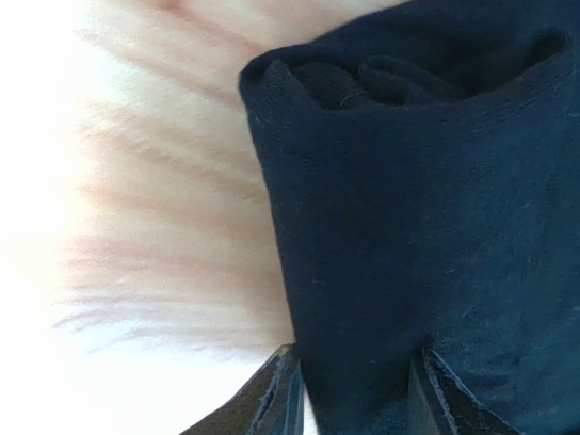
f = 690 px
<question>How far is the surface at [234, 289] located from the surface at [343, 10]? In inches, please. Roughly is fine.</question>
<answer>2 in</answer>
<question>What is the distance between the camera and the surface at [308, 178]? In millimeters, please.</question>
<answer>127 mm</answer>
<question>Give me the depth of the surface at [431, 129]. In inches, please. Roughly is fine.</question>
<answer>5 in</answer>
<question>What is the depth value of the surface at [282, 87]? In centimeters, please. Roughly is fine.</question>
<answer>12 cm</answer>
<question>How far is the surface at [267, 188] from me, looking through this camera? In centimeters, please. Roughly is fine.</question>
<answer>13 cm</answer>
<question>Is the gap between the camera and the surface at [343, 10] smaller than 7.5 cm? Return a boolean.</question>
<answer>False</answer>
